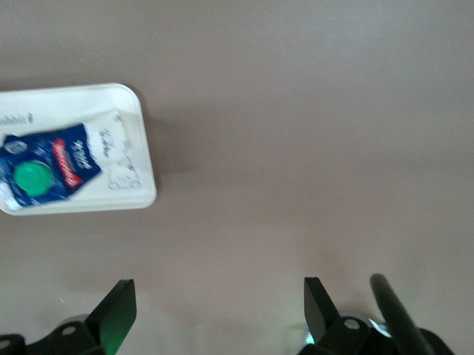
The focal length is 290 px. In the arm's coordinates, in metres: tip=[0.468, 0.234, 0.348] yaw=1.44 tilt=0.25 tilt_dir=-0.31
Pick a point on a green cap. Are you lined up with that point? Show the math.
Green cap: at (32, 175)
Where the gripper would land: (239, 140)
Error right in the image ~ -0.211 m
Error up in the image ~ 0.013 m (as if seen from straight overhead; perspective puts the point's pixel below the landing spot)
Image right, in the arm's axes = (cos(yaw), sin(yaw)) = (cos(1.44), sin(1.44)) = (0.130, 0.991)
Image up, in the arm's axes = (-sin(yaw), cos(yaw)) = (-0.991, 0.130)
Move = error right * image right + error up * image up = -0.211 * (0.130, 0.991) + 0.013 * (-0.991, 0.130) = (-0.040, -0.207) m
New position = tip + move = (0.468, 0.234) + (-0.040, -0.207) = (0.428, 0.027) m
Length of the move = sqrt((-0.040)**2 + (-0.207)**2) = 0.211 m
Lined up (within 0.02 m)? 0.211 >= 0.02, so no
